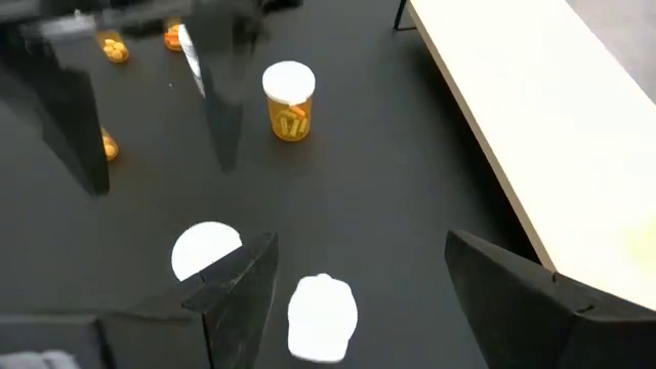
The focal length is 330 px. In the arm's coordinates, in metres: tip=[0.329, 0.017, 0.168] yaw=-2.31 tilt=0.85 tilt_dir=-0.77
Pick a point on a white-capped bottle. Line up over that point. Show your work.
White-capped bottle: pixel (322, 315)
Spot straight below the gripper: (341, 296)
Gap right in the image ≈ -0.010 m
Gap up in the image ≈ -0.011 m
Image right, in the arm's axes = (cos(yaw), sin(yaw)) = (cos(-2.31), sin(-2.31)) = (-0.674, -0.739)
Image up, in the arm's axes = (-sin(yaw), cos(yaw)) = (0.739, -0.674)
Move = gap right * image right + gap up * image up = -0.010 * (-0.674, -0.739) + (-0.011) * (0.739, -0.674) = (-0.001, 0.015) m
New position = tip + move = (0.329, 0.017) + (-0.001, 0.015) = (0.328, 0.032) m
Length of the move = sqrt((-0.001)^2 + 0.015^2) = 0.015 m
Lined up before moving (within 0.02 m)? 0.015 < 0.02, so yes
